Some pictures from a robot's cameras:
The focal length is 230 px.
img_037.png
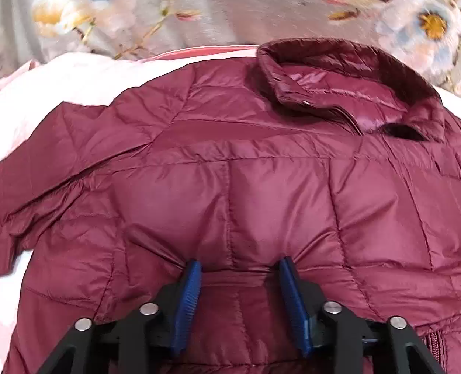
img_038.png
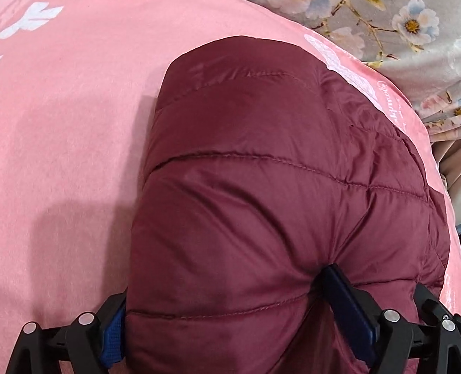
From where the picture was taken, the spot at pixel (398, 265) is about 10.2 centimetres away.
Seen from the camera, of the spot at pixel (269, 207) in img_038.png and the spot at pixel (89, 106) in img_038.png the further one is the spot at pixel (89, 106) in img_038.png.
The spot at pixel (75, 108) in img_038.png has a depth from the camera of 14.5 centimetres.
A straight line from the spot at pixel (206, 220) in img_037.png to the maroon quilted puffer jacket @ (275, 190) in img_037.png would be 4.0 centimetres long.
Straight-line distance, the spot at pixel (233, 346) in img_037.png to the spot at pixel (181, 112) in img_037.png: 19.8 centimetres.
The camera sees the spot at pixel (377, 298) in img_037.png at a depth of 8.5 centimetres.
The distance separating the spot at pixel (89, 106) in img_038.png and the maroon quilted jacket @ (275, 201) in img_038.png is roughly 16.4 centimetres.
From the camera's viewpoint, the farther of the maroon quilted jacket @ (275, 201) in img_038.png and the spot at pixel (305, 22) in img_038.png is the spot at pixel (305, 22) in img_038.png.
